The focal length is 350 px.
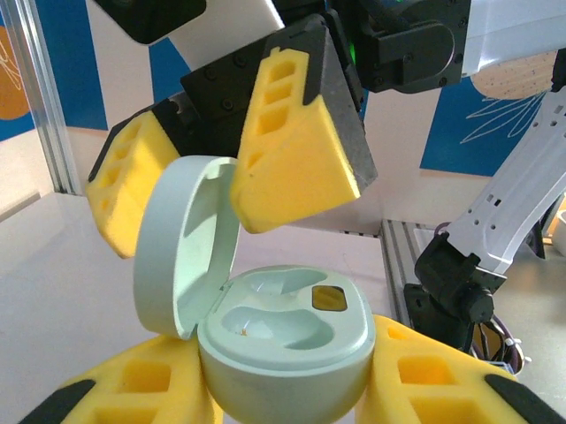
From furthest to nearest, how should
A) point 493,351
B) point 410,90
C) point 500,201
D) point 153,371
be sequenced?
point 493,351 → point 500,201 → point 410,90 → point 153,371

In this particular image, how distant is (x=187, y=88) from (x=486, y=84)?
2.016ft

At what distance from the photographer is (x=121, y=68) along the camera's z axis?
67.4 cm

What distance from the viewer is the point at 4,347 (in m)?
0.416

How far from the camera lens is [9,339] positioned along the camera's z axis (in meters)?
0.426

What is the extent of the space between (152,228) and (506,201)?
392mm

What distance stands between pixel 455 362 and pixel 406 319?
46.8cm

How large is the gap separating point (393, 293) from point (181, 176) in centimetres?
53.3

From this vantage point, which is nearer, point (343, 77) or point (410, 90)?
point (343, 77)

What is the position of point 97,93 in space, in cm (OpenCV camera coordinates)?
(-38.0, -24.2, 70.5)

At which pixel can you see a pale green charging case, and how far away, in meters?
(283,340), 0.082 meters

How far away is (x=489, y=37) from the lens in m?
0.238

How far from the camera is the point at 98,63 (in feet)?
2.215

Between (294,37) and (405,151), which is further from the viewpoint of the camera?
(405,151)

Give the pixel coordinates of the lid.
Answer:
(181, 247)

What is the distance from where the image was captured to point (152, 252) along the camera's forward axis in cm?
6.9

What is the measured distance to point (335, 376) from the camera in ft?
0.229

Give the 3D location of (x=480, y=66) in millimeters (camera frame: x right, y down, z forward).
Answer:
(141, -104, 246)

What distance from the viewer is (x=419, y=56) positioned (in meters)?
0.210
